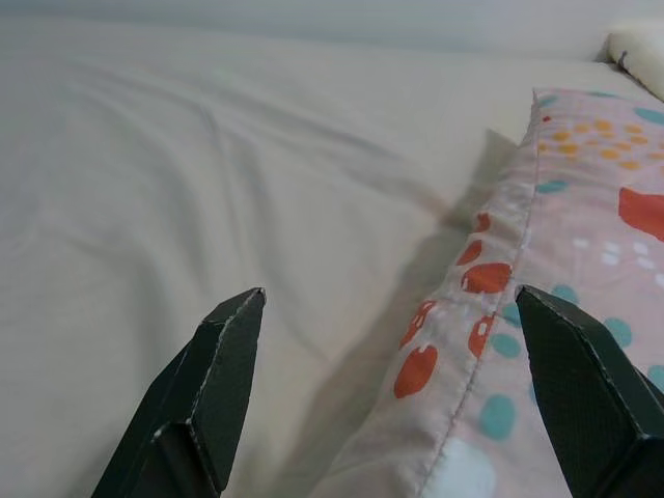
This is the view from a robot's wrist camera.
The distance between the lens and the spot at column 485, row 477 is 14 cm.
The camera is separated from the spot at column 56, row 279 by 27 cm.
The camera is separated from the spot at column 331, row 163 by 43 cm.
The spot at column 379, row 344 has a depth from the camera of 27 cm.
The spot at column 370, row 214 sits 38 cm from the camera.
